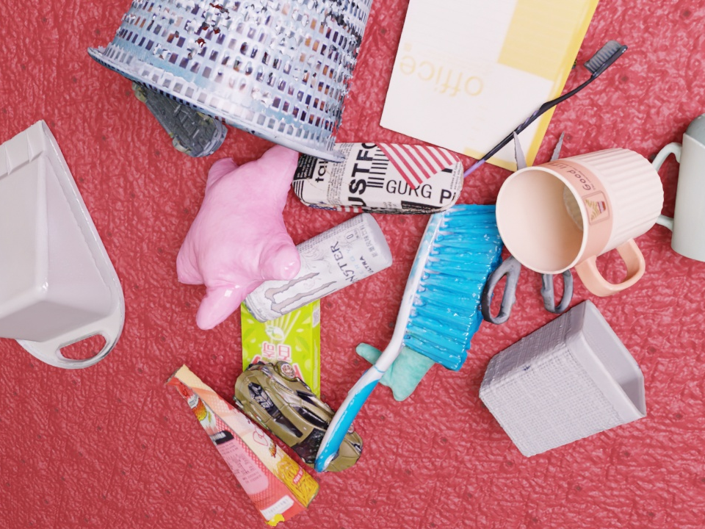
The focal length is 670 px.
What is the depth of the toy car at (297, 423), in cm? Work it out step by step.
Edge pixels: (247, 367), (347, 468)
Physical span parallel to the image plane ≈ 15.3 cm
Span in the image = sqrt((347 - 247)^2 + (468 - 367)^2) = 142 px
Distance = focal length * physical span / span in the image = 670 * 15.3 / 142 = 72.2 cm
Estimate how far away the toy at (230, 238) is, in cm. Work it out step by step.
Edge pixels: (220, 158), (219, 324)
Physical span parallel to the image plane ≈ 15.9 cm
Span in the image = sqrt((220 - 219)^2 + (324 - 158)^2) = 166 px
Distance = focal length * physical span / span in the image = 670 * 15.9 / 166 = 64.2 cm
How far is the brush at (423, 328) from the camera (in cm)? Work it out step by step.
Edge pixels: (453, 206), (325, 470)
Physical span parallel to the image plane ≈ 28.0 cm
Span in the image = sqrt((453 - 325)^2 + (470 - 206)^2) = 293 px
Distance = focal length * physical span / span in the image = 670 * 28.0 / 293 = 64.0 cm
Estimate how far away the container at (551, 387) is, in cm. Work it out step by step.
Edge pixels: (501, 426), (628, 350)
Physical span parallel to the image plane ≈ 13.4 cm
Span in the image = sqrt((628 - 501)^2 + (426 - 350)^2) = 148 px
Distance = focal length * physical span / span in the image = 670 * 13.4 / 148 = 60.7 cm
